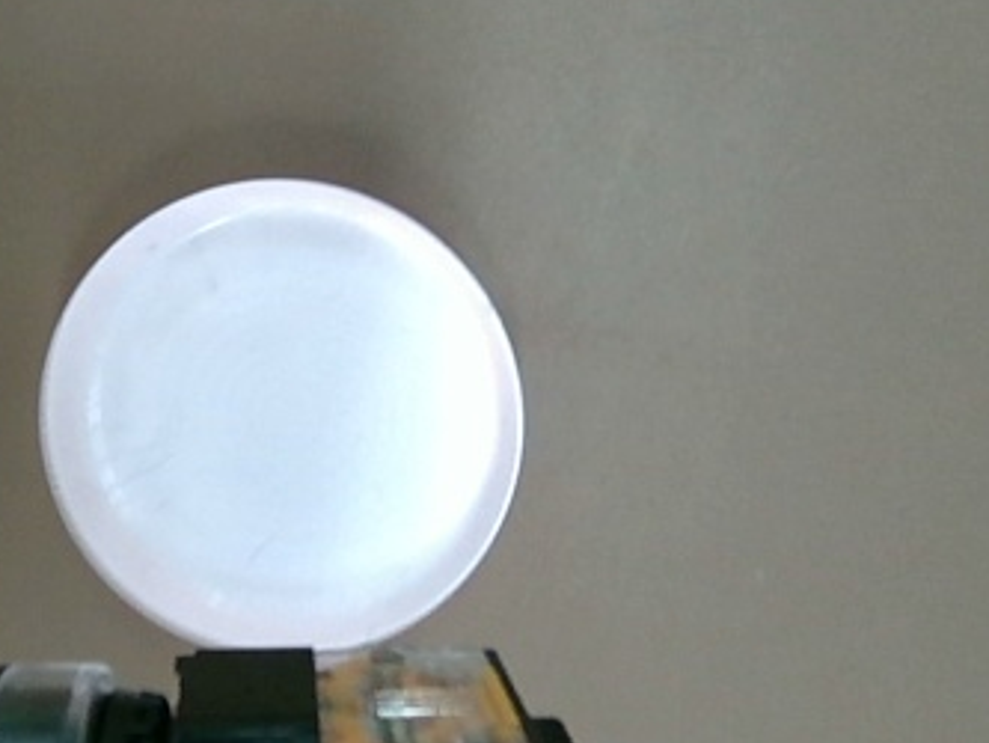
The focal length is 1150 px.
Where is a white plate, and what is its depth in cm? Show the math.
Position in the image: (280, 408)
Opposite edges: (43, 416), (521, 416)
Span in pixels = 521 - 43 = 478 px
Real span ≈ 18.6 cm
Distance from the camera = focal length · real span / span in pixels = 1150 · 18.6 / 478 = 44.7 cm
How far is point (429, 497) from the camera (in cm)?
44.8
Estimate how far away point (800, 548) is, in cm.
44.4
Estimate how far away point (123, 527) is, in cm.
46.2
